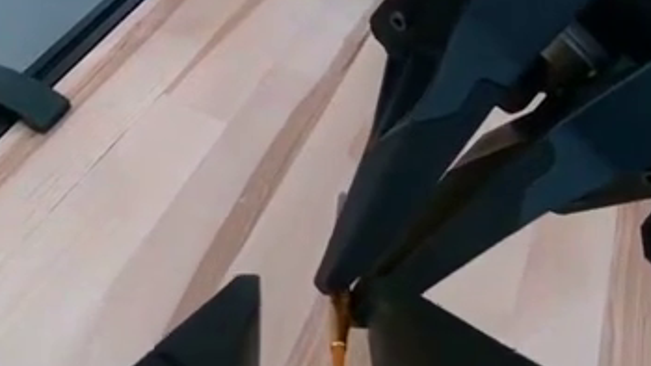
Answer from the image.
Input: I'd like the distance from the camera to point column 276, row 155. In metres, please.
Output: 0.339 m.
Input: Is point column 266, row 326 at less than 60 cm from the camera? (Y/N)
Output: Y.
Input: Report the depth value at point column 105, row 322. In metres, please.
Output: 0.258 m.
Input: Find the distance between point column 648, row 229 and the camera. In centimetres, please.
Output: 17.8 cm.
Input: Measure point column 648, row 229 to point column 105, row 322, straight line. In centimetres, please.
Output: 21.0 cm.
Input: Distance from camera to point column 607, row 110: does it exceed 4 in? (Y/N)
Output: Y.
